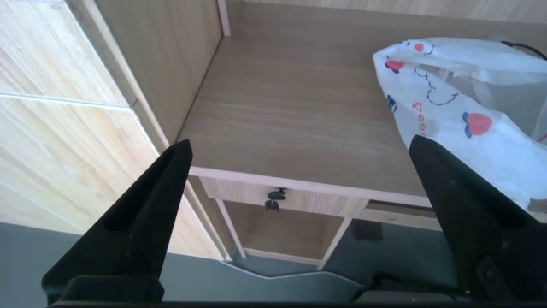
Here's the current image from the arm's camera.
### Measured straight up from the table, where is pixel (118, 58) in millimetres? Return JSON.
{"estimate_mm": 166}

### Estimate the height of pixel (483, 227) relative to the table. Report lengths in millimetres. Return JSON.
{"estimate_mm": 277}

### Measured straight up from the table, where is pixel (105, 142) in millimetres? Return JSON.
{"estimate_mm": 25}

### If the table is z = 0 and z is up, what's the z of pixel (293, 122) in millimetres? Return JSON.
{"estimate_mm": 0}

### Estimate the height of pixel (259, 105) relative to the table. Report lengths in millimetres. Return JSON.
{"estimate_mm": 0}

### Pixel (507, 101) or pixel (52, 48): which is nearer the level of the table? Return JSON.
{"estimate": "pixel (507, 101)"}

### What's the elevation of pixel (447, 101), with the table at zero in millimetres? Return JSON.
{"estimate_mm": 113}

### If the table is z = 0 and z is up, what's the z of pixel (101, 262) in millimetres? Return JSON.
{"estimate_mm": 282}

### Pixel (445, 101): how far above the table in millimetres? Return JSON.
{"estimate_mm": 112}

